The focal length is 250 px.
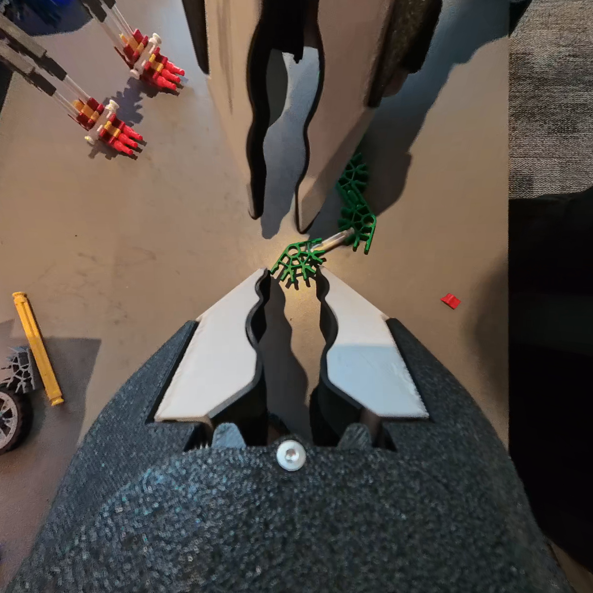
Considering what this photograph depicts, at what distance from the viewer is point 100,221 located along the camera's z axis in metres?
0.18

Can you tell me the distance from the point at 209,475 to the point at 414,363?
62mm

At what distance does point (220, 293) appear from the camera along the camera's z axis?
0.549 ft

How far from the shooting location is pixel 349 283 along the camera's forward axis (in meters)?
0.16

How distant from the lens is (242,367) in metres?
0.07

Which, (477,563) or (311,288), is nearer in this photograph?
(477,563)

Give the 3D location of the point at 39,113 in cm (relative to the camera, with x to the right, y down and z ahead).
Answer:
(-20.6, -14.7, 20.0)

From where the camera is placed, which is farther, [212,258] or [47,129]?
[47,129]

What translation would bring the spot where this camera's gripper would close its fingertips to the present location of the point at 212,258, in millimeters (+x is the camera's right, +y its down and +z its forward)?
(-58, -11, 19)

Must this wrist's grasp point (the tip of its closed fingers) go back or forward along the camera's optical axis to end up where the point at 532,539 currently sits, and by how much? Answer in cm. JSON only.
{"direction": "back", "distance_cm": 10.8}

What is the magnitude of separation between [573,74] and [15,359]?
5.287 ft

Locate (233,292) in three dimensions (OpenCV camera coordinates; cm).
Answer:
(-2.8, -0.2, 11.0)

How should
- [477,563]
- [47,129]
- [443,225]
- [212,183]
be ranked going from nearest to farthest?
[477,563]
[443,225]
[212,183]
[47,129]

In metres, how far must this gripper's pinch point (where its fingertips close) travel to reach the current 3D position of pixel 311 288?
0.02

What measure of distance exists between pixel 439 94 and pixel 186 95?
181 mm

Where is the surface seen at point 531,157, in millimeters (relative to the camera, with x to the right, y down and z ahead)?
(820, -486, 869)

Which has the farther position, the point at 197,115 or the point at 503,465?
the point at 197,115

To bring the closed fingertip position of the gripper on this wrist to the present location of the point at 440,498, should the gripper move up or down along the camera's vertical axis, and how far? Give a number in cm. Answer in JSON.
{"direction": "down", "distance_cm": 5.2}

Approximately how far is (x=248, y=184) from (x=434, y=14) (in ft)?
0.31

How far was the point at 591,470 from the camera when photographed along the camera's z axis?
0.15m

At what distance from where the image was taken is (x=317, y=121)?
0.333ft

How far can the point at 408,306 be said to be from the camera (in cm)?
15.4

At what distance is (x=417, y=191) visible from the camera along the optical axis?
0.16 m

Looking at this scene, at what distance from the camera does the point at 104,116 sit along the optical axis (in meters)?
0.17

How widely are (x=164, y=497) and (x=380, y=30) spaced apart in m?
0.14

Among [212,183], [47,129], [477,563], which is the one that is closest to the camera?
[477,563]

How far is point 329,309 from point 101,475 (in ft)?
0.26
